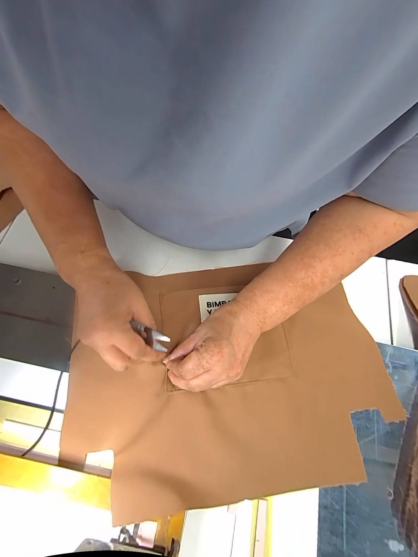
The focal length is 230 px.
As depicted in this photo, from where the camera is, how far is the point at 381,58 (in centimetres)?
11.3

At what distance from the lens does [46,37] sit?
4.88 inches

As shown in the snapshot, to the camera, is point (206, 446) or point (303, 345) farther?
point (303, 345)

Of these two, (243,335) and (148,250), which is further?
(148,250)

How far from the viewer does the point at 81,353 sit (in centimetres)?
28.9

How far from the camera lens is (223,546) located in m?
0.232

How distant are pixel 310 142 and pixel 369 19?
0.052 meters

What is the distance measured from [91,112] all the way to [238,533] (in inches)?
15.87

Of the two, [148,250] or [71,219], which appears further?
[148,250]

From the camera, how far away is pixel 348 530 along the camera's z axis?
9.59 inches

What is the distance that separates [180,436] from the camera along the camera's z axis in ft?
0.841

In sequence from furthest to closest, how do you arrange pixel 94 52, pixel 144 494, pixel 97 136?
pixel 144 494 > pixel 97 136 > pixel 94 52

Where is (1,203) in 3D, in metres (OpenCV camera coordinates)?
(-0.355, -0.128, 0.385)

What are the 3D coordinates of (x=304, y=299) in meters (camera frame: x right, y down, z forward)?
(0.113, 0.025, 0.268)

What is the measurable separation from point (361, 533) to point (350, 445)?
0.263ft

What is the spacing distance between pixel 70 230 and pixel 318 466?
1.286 ft

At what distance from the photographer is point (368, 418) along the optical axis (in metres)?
0.279

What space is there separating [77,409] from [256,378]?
22.2cm

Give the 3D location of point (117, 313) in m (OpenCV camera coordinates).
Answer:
(-0.097, 0.037, 0.239)

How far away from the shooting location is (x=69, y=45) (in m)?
0.126

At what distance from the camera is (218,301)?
1.064ft

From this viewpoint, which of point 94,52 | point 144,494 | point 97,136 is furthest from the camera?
point 144,494

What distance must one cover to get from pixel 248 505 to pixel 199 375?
0.519 feet
